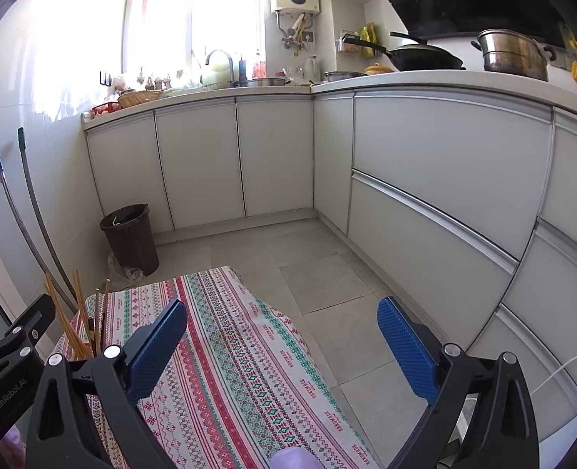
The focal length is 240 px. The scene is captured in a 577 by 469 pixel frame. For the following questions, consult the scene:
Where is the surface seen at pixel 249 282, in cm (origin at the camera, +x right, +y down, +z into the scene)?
(-16.0, 19.7, 95.6)

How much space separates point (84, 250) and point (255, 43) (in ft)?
5.573

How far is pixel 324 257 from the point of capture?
3.589 ft

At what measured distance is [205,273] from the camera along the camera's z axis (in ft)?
1.911

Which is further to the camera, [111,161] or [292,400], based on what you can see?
[111,161]

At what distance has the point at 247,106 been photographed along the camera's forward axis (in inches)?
40.03

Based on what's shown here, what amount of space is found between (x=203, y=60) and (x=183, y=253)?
1.347m

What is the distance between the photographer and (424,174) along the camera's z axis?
1.861ft

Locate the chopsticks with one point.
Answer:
(76, 342)

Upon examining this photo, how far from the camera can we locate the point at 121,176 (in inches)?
37.54

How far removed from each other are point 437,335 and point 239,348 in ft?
1.969

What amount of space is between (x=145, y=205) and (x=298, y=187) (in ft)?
2.662

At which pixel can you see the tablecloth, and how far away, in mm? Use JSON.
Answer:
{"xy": [248, 366], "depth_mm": 356}

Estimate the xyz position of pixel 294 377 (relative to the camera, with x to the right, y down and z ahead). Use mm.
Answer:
(11, 233, 336)

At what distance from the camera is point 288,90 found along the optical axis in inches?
40.37

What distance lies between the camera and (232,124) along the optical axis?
1035 mm

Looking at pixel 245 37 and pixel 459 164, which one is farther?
pixel 245 37

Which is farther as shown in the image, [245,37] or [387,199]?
[245,37]

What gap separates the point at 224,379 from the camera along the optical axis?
0.331 m
